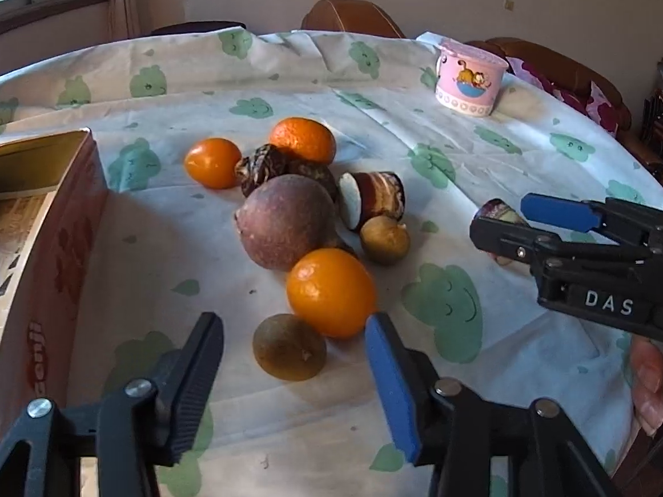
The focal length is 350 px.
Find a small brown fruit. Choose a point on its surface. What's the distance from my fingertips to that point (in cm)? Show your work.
Where the fingertips would meet: at (293, 323), depth ≈ 13.1 cm
Small brown fruit: at (289, 348), depth ≈ 12.3 cm
Ahead = object depth − fingertip depth = 12.3 − 13.1 = -0.8 cm
Right of the fingertips ≈ -0.2 cm
Down from the fingertips ≈ 0.7 cm
Straight-line distance = √(ahead² + right² + down²) = √((-0.8)² + (-0.2)² + 0.7²) = 1.1 cm
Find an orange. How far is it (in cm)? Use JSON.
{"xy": [330, 293], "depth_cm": 13.5}
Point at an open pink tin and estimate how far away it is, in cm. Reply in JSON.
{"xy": [74, 242], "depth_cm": 15.4}
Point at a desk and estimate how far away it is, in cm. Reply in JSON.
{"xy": [503, 161], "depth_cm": 30.8}
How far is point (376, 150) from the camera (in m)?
0.29
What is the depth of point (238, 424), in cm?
11.6
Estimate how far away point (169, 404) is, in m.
0.07
